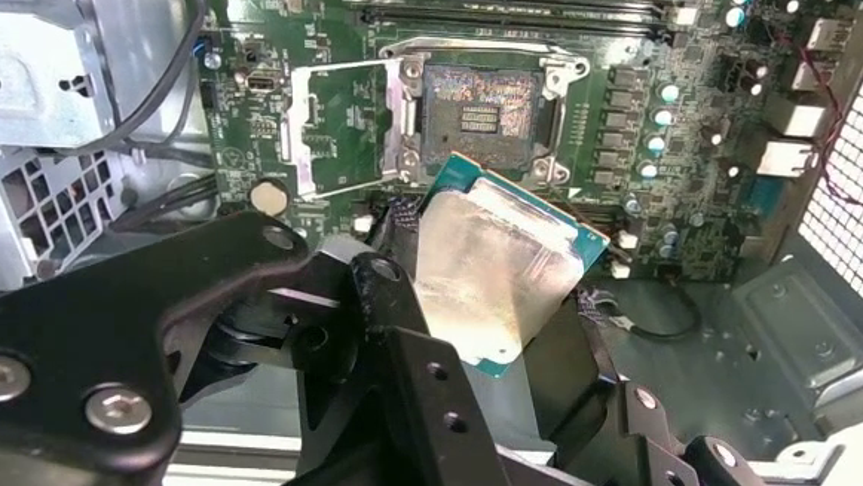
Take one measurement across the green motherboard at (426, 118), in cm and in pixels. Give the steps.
Real span ≈ 29.1 cm
Edges: (208, 118), (799, 118)
Span in pixels = 799 - 208 = 591 px
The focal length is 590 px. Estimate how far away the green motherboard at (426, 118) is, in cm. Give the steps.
Depth = focal length × real span / span in pixels = 590 × 29.1 / 591 = 29.1 cm
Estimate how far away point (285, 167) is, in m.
0.32
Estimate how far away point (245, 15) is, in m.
0.28
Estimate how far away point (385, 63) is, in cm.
28.1
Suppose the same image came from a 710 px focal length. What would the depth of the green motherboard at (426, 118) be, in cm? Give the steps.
Depth = focal length × real span / span in pixels = 710 × 29.1 / 591 = 35.0 cm
